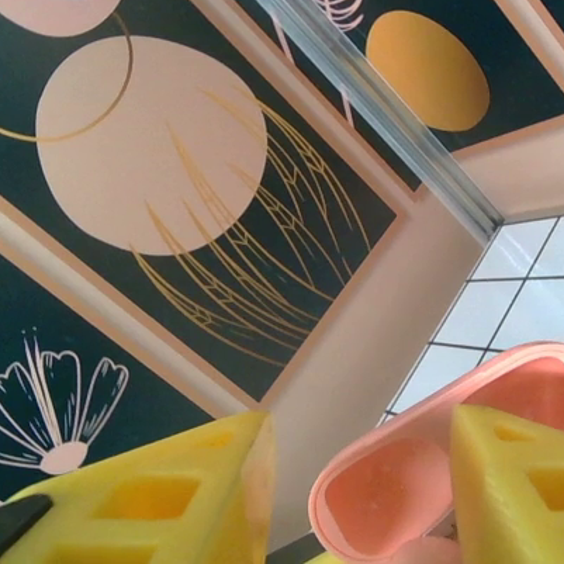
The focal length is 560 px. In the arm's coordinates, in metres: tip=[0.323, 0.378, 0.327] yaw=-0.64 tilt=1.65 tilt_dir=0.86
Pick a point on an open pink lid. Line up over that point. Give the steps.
Open pink lid: at (528, 398)
Where the gripper would land: (444, 507)
Gap right in the picture: about 0.023 m
Gap up in the picture: about 0.010 m
Picture right, in the arm's axes = (cos(yaw), sin(yaw)) = (cos(-0.64), sin(-0.64)) = (0.802, -0.597)
Picture up, in the arm's axes = (-sin(yaw), cos(yaw)) = (0.597, 0.802)
Move = gap right * picture right + gap up * picture up = 0.023 * (0.802, -0.597) + 0.010 * (0.597, 0.802) = (0.024, -0.006) m
Target = tip + move = (0.323, 0.378) + (0.024, -0.006) = (0.347, 0.372) m
Distance to move = sqrt(0.024^2 + (-0.006)^2) = 0.025 m
Lined up before moving (within 0.02 m)? 0.025 >= 0.02, so no
